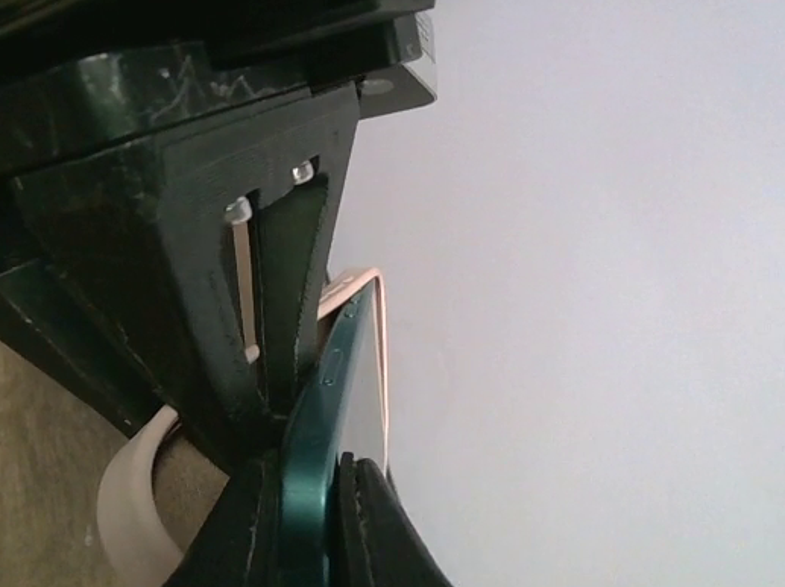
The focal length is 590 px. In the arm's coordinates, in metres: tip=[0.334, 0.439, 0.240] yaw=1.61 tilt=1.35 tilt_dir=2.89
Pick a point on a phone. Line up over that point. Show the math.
Phone: pixel (340, 417)
Going straight down, the gripper lands: below the picture
Offset right in the picture ~ -0.002 m
Offset up in the picture ~ 0.012 m
Picture right, in the arm's axes = (cos(yaw), sin(yaw)) = (cos(1.61), sin(1.61)) = (-0.039, 0.999)
Picture up, in the arm's axes = (-sin(yaw), cos(yaw)) = (-0.999, -0.039)
Move = offset right * picture right + offset up * picture up = -0.002 * (-0.039, 0.999) + 0.012 * (-0.999, -0.039) = (-0.012, -0.002) m
New position = tip + move = (0.334, 0.439) + (-0.012, -0.002) = (0.322, 0.437) m
Length of the move = sqrt((-0.012)**2 + (-0.002)**2) = 0.012 m
Lined up before the move (within 0.02 m)? 0.012 < 0.02, so yes
